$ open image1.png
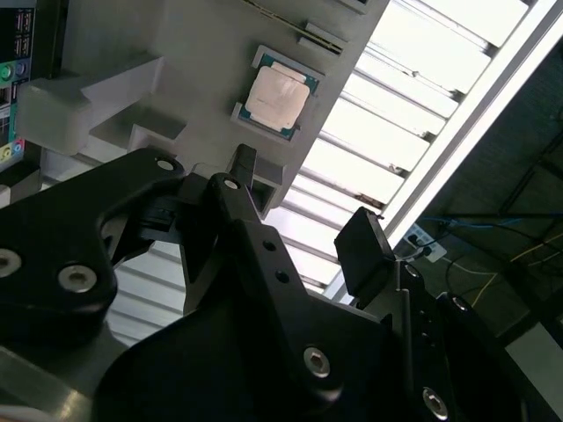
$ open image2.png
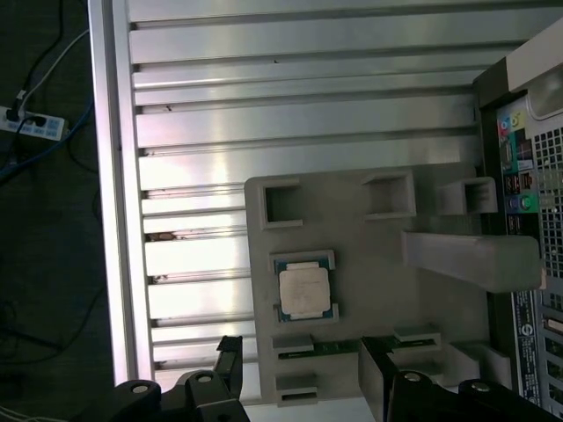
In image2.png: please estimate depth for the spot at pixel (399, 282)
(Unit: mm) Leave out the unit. 321
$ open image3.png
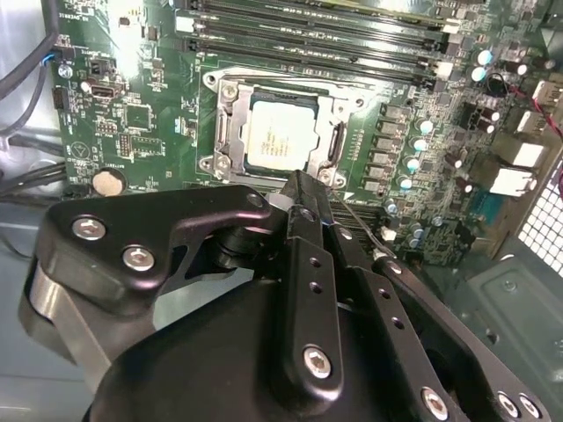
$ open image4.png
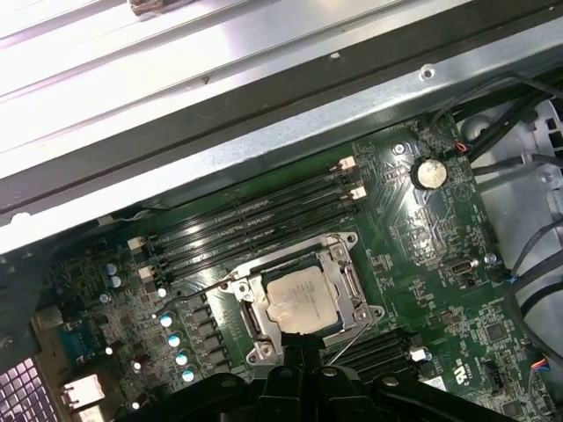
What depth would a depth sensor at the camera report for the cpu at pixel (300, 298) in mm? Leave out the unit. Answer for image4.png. 239
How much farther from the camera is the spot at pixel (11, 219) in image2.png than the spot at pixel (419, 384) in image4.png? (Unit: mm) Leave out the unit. 1009
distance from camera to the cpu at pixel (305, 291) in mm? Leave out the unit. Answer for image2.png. 303
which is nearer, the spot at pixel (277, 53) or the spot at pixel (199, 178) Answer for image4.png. spot at pixel (199, 178)
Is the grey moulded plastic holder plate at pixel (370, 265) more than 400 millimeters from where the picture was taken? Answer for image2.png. No.
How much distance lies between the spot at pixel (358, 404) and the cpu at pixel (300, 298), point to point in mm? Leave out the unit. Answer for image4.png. 147
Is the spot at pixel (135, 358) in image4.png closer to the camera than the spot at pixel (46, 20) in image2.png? Yes.
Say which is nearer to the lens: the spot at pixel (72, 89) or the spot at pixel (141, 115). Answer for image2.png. spot at pixel (141, 115)
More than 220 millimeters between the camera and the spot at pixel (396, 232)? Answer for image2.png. Yes.
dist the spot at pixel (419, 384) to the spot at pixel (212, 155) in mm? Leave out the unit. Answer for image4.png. 91
